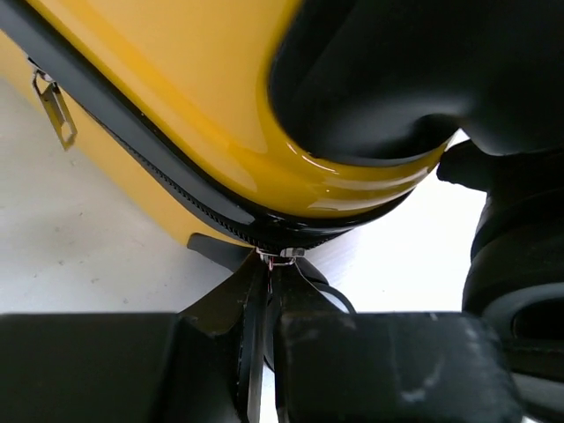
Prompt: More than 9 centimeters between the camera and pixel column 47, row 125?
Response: Yes

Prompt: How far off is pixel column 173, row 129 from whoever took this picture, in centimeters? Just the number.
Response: 8.9

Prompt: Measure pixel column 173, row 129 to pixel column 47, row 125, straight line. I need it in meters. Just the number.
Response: 0.172

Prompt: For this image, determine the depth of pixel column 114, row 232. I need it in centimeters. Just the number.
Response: 20.5

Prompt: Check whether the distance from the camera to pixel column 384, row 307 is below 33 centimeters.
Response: Yes

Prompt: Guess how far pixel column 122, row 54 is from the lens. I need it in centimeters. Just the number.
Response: 7.9

